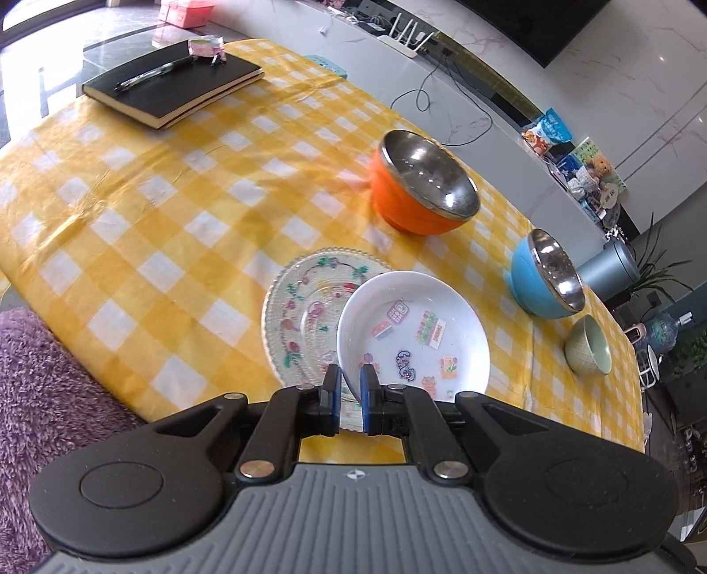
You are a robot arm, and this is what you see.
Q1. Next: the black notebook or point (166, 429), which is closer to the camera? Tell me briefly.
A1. Point (166, 429) is the nearer one.

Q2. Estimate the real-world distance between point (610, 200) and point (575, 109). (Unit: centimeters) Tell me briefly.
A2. roughly 54 cm

